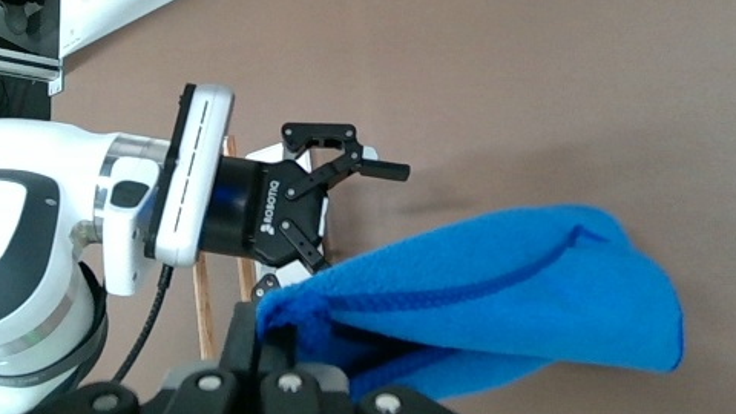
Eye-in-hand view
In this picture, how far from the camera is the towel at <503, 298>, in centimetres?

17.5 cm

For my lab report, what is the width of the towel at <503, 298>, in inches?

2.0 in

